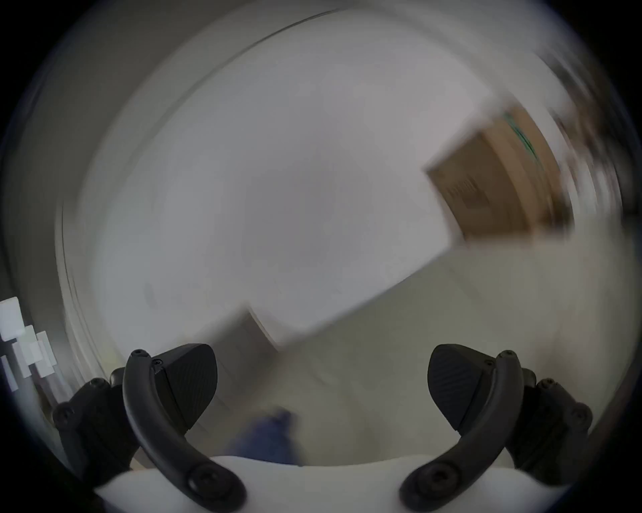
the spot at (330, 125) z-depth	105.5 centimeters.
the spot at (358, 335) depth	72.5 centimeters.
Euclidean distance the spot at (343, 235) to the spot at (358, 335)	61.9 centimeters.
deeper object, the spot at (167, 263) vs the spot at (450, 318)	The spot at (167, 263).
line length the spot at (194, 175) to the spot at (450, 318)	179.5 centimeters.
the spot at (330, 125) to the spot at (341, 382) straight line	136.7 centimeters.
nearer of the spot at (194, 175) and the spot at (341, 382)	The spot at (341, 382).
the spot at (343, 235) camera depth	114.8 centimeters.
